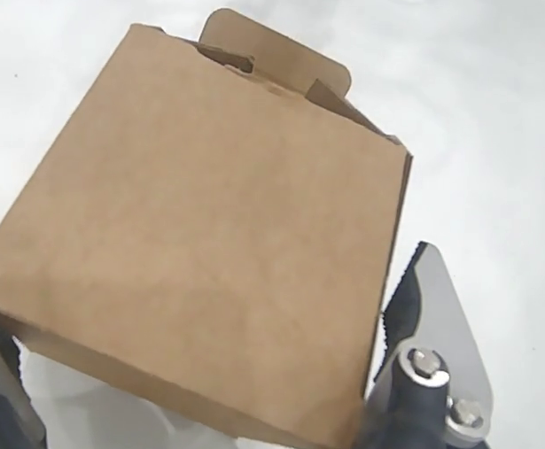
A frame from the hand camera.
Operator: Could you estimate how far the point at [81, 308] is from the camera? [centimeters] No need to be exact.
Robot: about 8 centimeters
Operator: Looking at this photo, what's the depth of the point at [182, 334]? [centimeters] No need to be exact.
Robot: about 9 centimeters
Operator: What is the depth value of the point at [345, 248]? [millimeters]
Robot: about 101 millimeters
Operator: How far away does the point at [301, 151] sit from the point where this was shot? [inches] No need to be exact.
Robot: about 4 inches
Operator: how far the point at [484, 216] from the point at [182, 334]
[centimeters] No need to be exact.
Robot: about 20 centimeters
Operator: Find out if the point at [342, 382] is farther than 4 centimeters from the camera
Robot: yes
